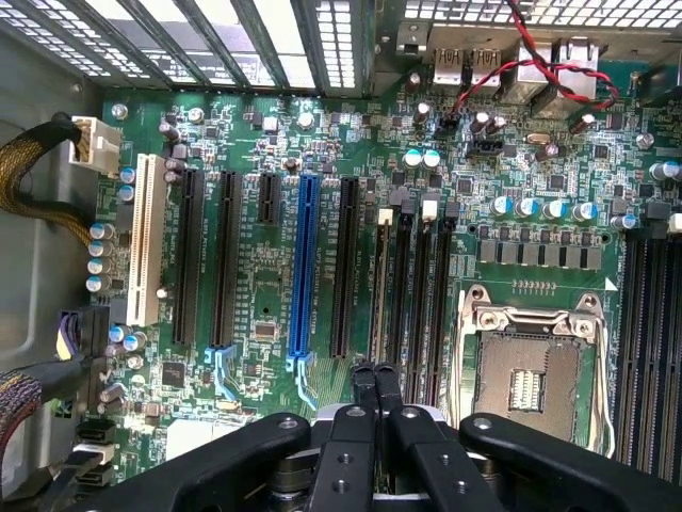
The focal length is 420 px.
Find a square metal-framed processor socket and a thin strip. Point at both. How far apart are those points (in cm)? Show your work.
Square metal-framed processor socket: pixel (529, 374), depth ~ 21.1 cm
Thin strip: pixel (380, 289), depth ~ 21.3 cm
Difference in the image plane ~ 8.6 cm
Depth difference = 21.3 - 21.1 = 0.2 cm
Distance = sqrt(difference in the image plane**2 + depth difference**2) = sqrt(8.6**2 + 0.2**2) = 8.6 cm
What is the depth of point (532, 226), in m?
0.212
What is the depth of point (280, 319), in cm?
21.9
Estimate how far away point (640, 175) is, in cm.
20.8
